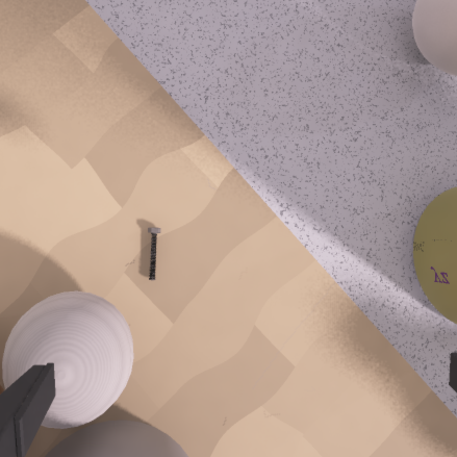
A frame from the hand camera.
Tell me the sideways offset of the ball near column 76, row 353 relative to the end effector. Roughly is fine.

Left by 5 cm.

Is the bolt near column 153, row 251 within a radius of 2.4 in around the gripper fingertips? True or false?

False.

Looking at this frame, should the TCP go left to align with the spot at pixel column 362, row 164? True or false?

False.

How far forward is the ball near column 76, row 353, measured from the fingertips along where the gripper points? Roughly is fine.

3 cm.

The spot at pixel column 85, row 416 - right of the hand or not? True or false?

False.

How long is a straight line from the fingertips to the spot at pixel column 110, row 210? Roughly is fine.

10 cm.

